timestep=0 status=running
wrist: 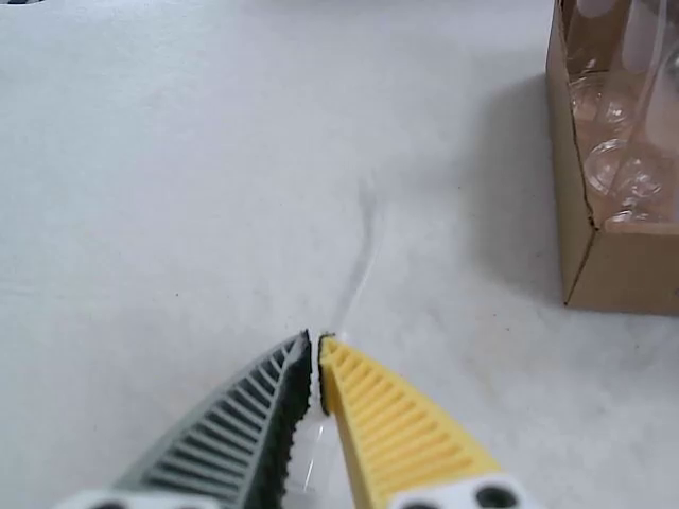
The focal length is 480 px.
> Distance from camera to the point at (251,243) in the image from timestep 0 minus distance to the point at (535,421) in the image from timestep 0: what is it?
76 millimetres.
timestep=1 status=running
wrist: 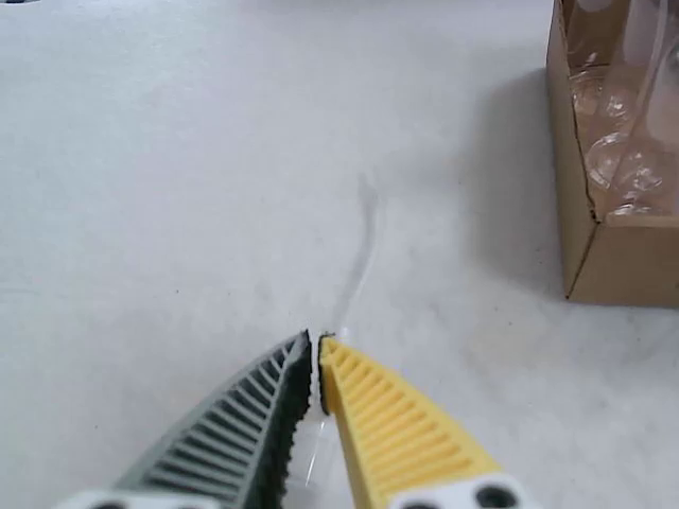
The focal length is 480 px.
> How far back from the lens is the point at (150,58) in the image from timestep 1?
369 millimetres.
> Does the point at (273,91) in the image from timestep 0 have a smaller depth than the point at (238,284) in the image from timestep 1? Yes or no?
No.
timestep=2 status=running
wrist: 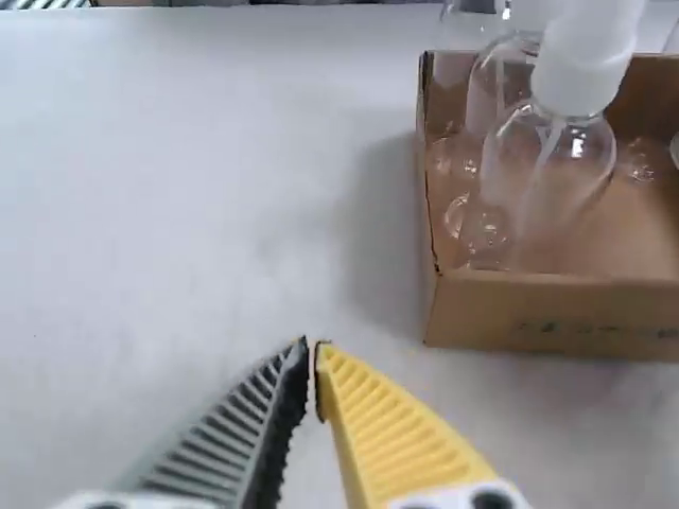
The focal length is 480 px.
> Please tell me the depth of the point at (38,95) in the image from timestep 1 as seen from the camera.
372 millimetres.
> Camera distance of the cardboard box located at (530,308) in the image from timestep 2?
189 millimetres.
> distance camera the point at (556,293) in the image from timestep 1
200 millimetres.
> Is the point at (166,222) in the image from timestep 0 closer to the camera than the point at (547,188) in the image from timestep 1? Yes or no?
No.
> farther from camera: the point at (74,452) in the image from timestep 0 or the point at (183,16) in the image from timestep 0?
The point at (183,16) in the image from timestep 0.
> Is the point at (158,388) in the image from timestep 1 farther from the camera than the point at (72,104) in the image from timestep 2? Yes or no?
No.
